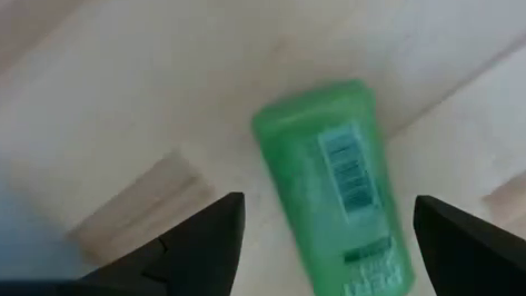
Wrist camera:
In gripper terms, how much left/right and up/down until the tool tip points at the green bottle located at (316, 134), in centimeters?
Left 0.5 centimeters; up 2.3 centimeters.

